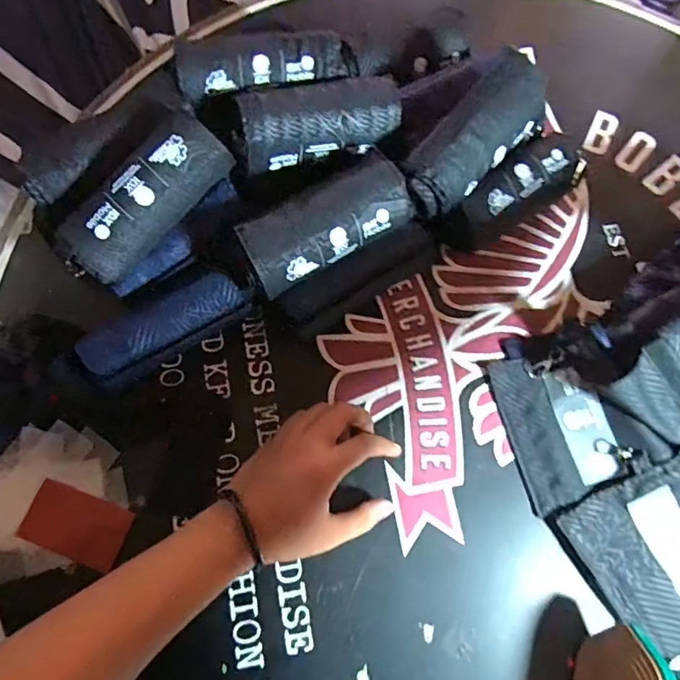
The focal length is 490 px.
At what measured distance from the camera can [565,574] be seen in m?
0.407

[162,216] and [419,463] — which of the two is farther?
[419,463]

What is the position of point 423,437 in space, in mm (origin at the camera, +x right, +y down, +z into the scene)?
(76, 89, 443)

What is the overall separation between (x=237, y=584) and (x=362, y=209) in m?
0.327

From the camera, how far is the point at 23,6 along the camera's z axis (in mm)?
862

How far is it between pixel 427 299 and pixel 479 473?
6.74 inches

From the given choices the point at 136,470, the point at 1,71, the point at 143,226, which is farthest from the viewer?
the point at 1,71

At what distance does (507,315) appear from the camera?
0.477 metres

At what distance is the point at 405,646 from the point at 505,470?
16.8cm

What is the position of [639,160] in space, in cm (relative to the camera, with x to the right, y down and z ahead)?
(32.9, -19.7, 53.3)

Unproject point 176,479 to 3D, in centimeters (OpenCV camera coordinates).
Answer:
(-14.5, 12.3, 42.9)

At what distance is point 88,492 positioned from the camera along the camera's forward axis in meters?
0.422

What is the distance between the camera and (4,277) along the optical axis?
1.549ft

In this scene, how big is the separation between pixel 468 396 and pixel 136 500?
1.024 ft

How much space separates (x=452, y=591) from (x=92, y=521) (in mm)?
313

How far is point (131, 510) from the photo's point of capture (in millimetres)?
421

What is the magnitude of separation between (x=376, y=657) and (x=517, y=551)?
14.6cm

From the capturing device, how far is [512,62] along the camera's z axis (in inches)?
16.52

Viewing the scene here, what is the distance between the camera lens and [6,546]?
1.342ft

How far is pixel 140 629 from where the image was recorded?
12.75 inches

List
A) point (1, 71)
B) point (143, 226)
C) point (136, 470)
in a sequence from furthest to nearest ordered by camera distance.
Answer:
point (1, 71)
point (136, 470)
point (143, 226)

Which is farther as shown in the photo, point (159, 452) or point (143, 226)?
point (159, 452)

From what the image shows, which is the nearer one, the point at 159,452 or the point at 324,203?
the point at 324,203
